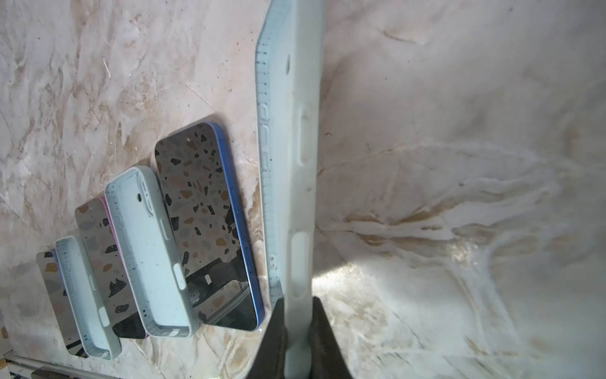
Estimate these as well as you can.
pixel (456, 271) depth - 106 mm
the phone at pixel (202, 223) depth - 169 mm
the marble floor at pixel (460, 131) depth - 98 mm
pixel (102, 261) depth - 233 mm
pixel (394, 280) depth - 119 mm
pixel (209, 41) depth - 148 mm
